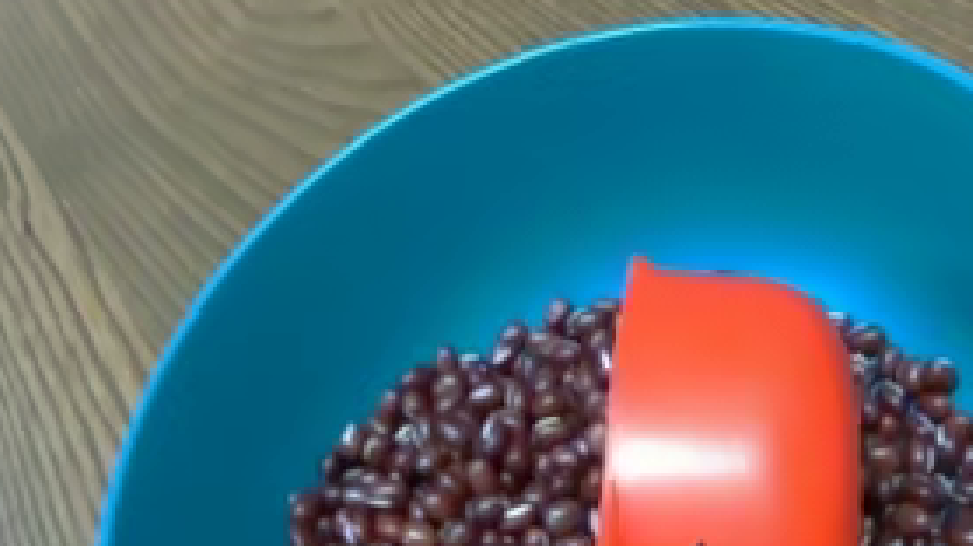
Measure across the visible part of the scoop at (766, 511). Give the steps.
Real size ~ 3.0 cm
Endpoints: (602, 496), (860, 521)
Size in the image = sqrt((860 - 602)**2 + (521 - 496)**2) = 259 px
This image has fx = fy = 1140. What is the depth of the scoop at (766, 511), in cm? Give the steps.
Depth = focal length * real size / size in the image = 1140 * 3.0 / 259 = 13.2 cm
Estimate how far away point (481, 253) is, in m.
0.242
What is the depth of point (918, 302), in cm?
22.3
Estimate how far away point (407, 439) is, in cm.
23.3
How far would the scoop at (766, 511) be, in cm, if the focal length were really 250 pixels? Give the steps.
Depth = focal length * real size / size in the image = 250 * 3.0 / 259 = 2.9 cm
